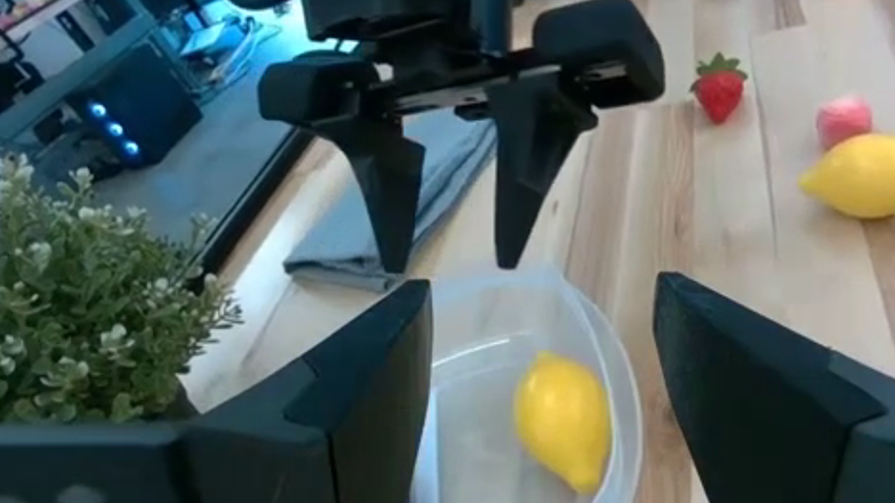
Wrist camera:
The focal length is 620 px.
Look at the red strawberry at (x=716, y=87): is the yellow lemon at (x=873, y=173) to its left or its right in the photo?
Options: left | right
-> right
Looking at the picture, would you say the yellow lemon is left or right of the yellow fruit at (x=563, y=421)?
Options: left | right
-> right
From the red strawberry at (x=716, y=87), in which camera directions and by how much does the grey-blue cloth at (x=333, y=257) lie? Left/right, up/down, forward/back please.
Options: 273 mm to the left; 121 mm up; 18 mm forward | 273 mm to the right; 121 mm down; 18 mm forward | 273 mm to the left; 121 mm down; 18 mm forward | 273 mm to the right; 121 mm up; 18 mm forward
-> 273 mm to the left; 121 mm down; 18 mm forward
